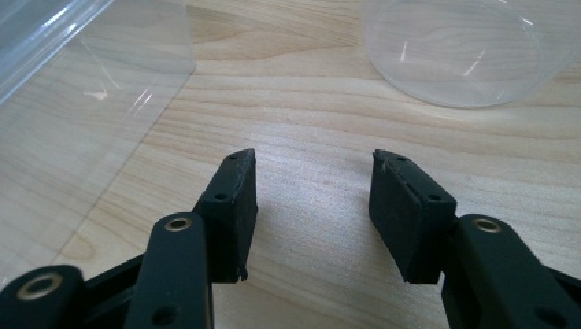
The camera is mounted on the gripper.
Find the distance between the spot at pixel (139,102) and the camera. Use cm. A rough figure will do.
14cm
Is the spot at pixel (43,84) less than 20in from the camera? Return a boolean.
True
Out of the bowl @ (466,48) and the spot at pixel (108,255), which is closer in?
The spot at pixel (108,255)
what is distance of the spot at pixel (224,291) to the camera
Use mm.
100mm
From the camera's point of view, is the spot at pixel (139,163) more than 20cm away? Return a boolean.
False
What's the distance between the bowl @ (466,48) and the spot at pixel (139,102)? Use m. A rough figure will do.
0.16m
